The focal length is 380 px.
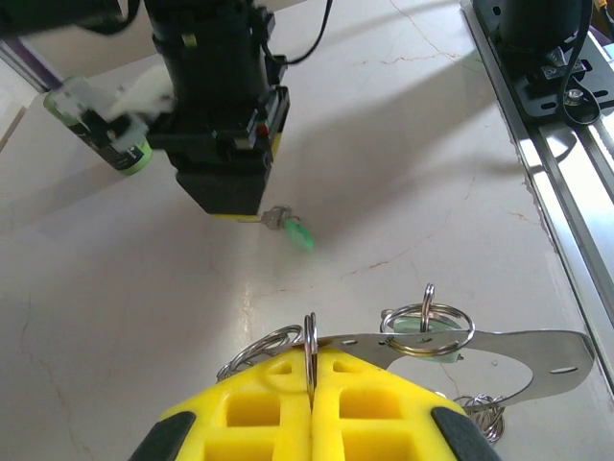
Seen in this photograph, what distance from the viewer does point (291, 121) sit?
0.401 metres

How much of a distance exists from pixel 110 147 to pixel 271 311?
6.39 inches

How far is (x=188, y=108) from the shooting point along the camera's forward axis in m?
0.218

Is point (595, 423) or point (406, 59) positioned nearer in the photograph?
point (595, 423)

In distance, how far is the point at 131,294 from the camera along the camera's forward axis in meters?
0.348

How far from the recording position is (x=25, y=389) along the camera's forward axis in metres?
0.331

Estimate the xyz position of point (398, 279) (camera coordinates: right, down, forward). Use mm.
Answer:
(65, 36, 270)

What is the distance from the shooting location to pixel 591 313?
22.0 cm

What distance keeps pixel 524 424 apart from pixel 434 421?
18.8cm

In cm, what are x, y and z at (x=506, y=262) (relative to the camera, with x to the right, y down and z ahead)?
(13.3, 2.2, 25.2)

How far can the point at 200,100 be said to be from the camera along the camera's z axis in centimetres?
21.2

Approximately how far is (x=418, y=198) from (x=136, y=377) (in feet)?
0.876

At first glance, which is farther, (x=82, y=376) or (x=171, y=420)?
(x=82, y=376)

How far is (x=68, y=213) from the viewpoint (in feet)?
1.476

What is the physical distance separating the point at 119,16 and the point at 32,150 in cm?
52.1

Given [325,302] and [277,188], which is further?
[277,188]

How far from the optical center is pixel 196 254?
13.66 inches

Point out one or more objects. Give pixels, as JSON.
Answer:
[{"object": "silvery wire-ring keyring", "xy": [427, 331]}]
